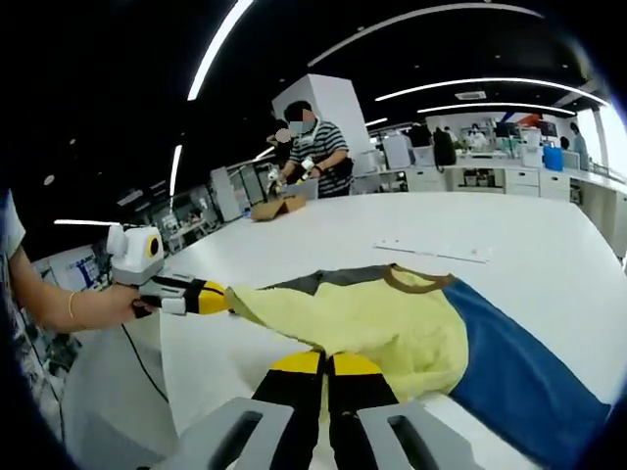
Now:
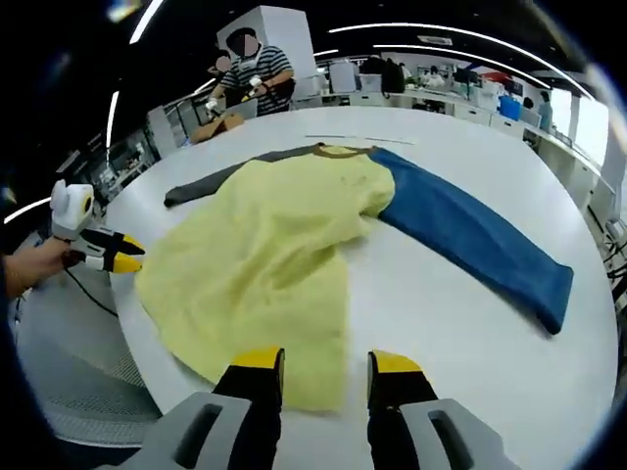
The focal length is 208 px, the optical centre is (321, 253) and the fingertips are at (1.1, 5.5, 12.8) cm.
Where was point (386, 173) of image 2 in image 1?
[461, 326]
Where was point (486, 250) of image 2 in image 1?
[541, 418]
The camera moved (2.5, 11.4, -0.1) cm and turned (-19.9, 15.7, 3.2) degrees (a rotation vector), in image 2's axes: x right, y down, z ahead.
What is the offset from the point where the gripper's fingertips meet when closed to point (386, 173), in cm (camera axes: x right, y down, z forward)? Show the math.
In image 1: (461, 326)
Lens distortion: too large to triangulate
Estimated depth ~ 24.7 cm
Right of the camera ~ 8.4 cm
Down from the camera ~ -10.4 cm
Offset = (right, down, depth) - fingertips = (8.4, -10.4, 24.7) - (1.1, 5.5, 12.8) = (7.3, -15.9, 11.9) cm
Between the fingers? no
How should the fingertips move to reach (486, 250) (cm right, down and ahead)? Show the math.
In image 1: (541, 418)
Lens distortion: too large to triangulate
Estimated depth ~ 15.3 cm
Right of the camera ~ 15.7 cm
Down from the camera ~ -0.3 cm
Offset = (right, down, depth) - fingertips = (15.7, -0.3, 15.3) - (1.1, 5.5, 12.8) = (14.6, -5.8, 2.5) cm
Between the fingers? no
